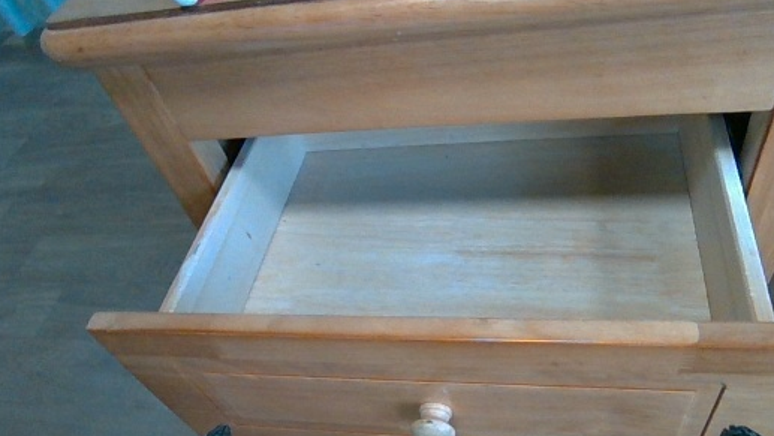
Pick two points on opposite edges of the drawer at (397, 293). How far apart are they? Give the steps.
Actual size ≈ 35.0 cm
Endpoints: (168, 293), (768, 293)
Size in the image = 768 − 168 = 600 px
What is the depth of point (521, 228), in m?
0.46
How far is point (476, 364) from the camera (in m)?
0.29
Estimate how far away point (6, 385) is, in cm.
87.3
